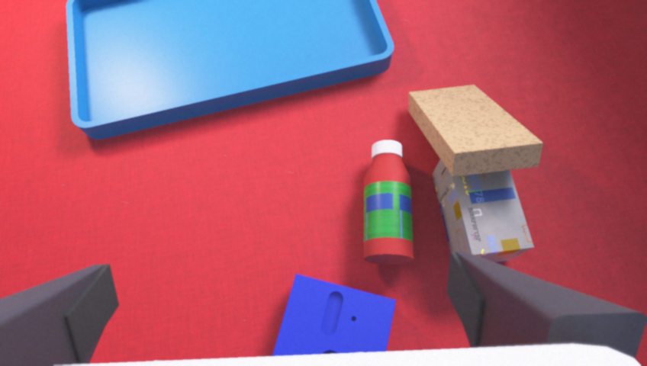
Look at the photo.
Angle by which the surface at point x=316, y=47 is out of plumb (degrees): 90°
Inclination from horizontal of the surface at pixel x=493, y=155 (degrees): 54°
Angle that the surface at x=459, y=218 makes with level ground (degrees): 88°
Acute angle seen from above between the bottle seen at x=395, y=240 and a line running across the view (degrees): 88°
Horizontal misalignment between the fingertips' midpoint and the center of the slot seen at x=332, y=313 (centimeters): 1.9 cm
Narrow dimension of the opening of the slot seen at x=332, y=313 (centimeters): 1.3 cm
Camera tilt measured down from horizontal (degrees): 68°
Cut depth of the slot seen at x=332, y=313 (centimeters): 0.4 cm
